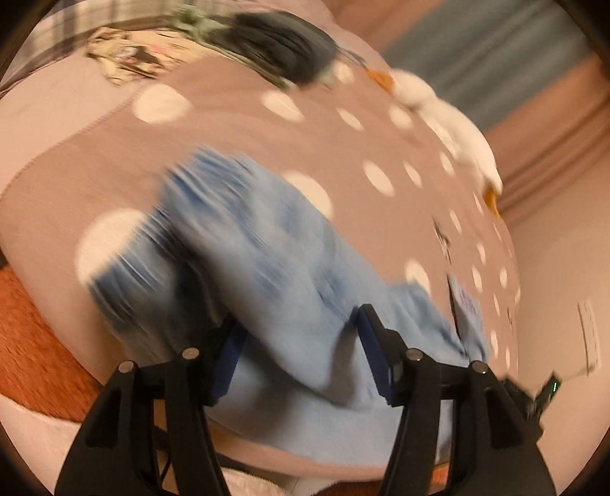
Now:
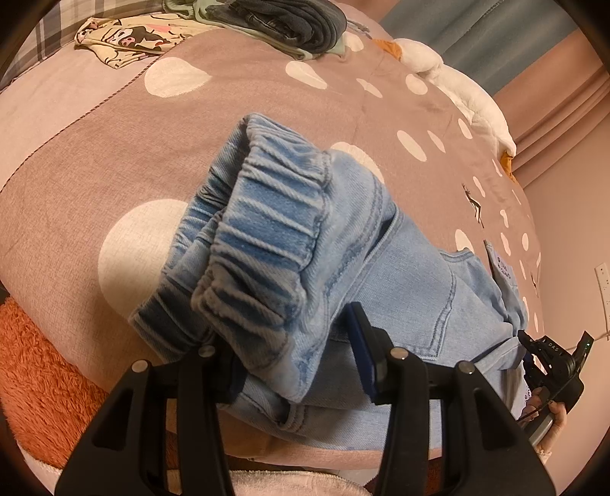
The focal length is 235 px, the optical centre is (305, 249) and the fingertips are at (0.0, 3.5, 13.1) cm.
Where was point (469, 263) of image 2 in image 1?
[414, 295]
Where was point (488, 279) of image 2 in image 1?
[436, 312]
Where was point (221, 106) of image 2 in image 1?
[191, 134]
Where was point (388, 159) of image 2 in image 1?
[346, 192]
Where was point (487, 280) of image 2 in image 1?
[434, 313]
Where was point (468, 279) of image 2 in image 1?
[412, 311]
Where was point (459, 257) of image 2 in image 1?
[403, 289]
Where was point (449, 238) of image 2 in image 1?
[400, 270]
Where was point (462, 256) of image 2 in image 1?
[407, 288]
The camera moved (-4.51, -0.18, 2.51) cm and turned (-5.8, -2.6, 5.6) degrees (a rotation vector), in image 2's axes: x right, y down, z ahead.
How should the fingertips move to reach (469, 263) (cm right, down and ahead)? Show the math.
In image 1: (414, 295)
Lens distortion: too large to triangulate
Depth ≈ 21.6 cm
Right of the camera ≈ 18.4 cm
Down from the camera ≈ 1.5 cm
Offset = (right, down, depth) - fingertips = (18.4, 1.5, 21.6) - (0.0, 3.5, 13.1) = (18.4, -2.0, 8.5) cm
Would the fingertips close on that exact spot? no
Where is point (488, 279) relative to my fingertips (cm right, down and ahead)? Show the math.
In image 1: (436, 312)
Lens distortion: too large to triangulate
Depth ≈ 21.9 cm
Right of the camera ≈ 22.3 cm
Down from the camera ≈ 3.7 cm
Offset = (right, down, depth) - fingertips = (22.3, 3.7, 21.9) - (0.0, 3.5, 13.1) = (22.3, 0.2, 8.8) cm
Would the fingertips close on that exact spot? no
